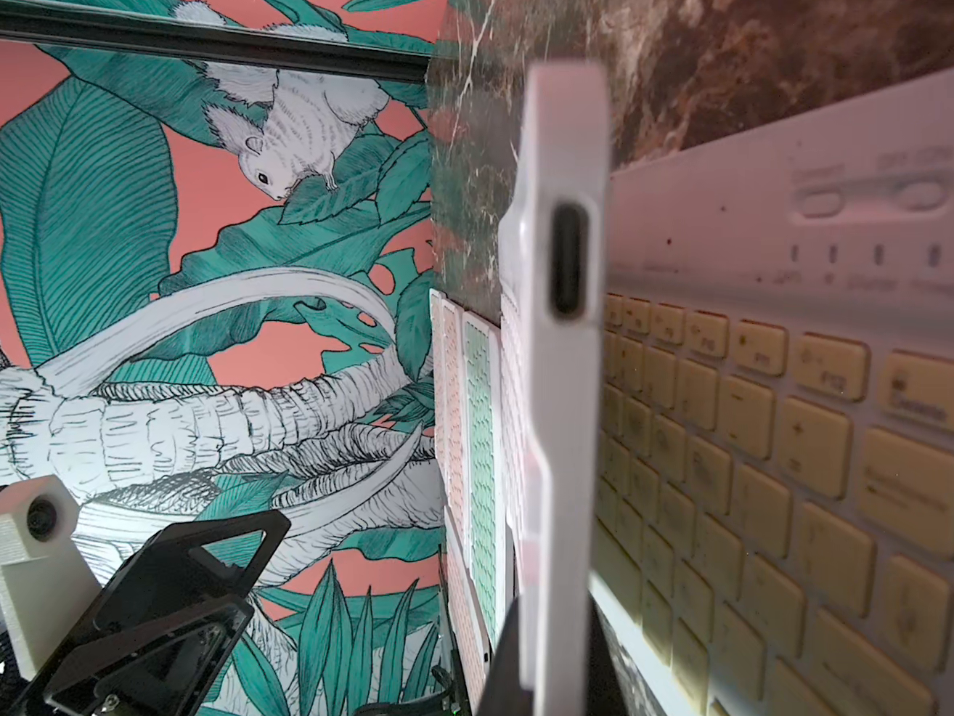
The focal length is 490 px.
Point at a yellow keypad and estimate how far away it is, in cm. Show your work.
Position in the image: (917, 480)
Opposite edges: (899, 534), (929, 446)
Size in the image = √((929 - 899)² + (534 - 446)²) = 93 px
Actual size ≈ 1.4 cm
Distance = focal length · actual size / size in the image = 490 · 1.4 / 93 = 7.4 cm
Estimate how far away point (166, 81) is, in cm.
63.5
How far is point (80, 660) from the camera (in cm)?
23.1
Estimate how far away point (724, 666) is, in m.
0.117
